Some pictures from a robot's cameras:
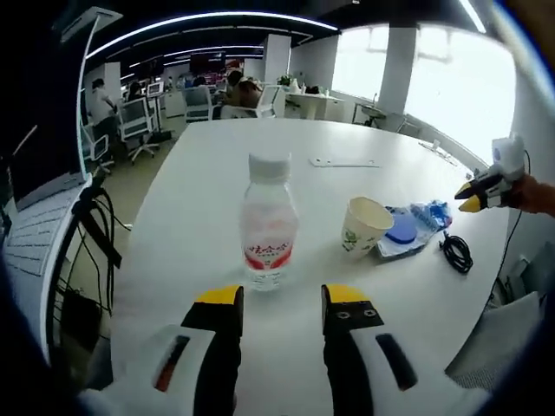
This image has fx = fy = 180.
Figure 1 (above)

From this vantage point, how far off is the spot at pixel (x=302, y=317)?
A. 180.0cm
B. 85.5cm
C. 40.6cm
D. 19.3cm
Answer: D
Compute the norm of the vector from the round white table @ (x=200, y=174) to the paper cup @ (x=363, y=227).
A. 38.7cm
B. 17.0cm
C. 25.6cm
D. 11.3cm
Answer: A
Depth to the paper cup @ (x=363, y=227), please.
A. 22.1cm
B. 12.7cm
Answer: A
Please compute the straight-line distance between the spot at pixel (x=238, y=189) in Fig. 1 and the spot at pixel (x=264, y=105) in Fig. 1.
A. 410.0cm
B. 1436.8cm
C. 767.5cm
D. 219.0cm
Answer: D
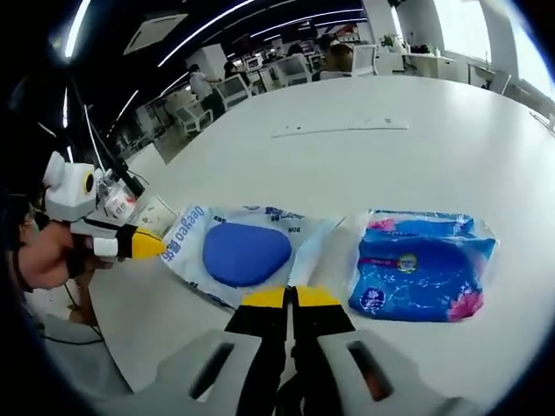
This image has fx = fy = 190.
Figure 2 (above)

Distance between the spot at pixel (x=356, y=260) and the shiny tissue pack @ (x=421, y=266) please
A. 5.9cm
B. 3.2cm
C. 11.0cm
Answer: A
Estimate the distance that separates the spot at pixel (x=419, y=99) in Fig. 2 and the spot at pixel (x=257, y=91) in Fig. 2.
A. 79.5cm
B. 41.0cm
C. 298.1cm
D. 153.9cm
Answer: C
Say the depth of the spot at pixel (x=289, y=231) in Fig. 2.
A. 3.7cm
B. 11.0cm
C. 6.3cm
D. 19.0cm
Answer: D
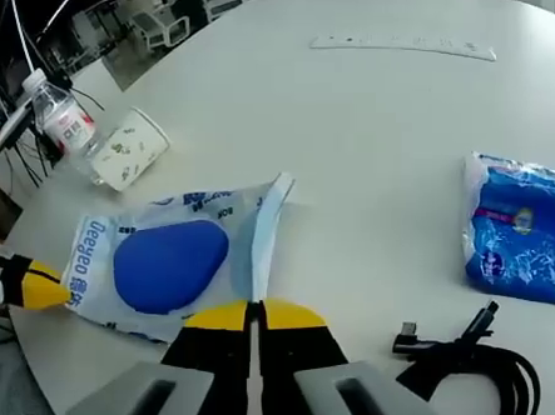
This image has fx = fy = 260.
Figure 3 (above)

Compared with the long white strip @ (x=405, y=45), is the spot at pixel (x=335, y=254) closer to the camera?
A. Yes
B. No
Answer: A
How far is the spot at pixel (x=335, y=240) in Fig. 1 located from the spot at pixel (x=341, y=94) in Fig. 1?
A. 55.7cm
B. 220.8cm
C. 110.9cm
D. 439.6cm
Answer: D
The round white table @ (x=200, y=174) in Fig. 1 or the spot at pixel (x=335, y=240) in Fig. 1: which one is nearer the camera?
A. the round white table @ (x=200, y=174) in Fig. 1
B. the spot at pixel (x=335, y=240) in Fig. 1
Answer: B
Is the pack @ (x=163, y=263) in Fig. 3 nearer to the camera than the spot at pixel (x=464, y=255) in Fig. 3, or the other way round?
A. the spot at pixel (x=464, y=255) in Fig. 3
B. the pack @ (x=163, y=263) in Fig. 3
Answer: A
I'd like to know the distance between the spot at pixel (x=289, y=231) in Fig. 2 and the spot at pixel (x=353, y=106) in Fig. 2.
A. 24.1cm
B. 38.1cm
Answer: B
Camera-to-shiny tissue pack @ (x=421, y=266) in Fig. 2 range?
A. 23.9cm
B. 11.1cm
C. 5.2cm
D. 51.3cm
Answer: B
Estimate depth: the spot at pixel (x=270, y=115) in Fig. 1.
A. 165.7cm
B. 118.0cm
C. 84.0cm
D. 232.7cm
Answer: D
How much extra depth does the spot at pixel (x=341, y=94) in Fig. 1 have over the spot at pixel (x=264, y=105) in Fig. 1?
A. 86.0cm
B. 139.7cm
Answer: B
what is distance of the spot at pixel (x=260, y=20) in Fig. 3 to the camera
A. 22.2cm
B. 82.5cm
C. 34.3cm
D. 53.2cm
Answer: D
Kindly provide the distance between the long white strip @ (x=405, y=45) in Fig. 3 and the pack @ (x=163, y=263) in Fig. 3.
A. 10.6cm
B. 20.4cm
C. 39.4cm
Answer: C
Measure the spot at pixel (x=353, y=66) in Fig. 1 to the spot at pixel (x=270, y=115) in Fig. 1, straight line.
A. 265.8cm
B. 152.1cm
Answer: A
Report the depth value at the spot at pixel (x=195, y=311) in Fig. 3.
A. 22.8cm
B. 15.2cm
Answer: B
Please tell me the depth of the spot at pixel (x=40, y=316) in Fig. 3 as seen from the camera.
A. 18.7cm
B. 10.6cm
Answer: A
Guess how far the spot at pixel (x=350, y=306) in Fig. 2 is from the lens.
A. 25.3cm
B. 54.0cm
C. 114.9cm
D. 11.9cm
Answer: D
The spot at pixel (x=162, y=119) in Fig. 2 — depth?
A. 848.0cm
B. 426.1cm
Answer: B
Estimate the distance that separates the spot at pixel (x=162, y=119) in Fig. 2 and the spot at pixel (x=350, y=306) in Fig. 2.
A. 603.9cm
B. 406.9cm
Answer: A
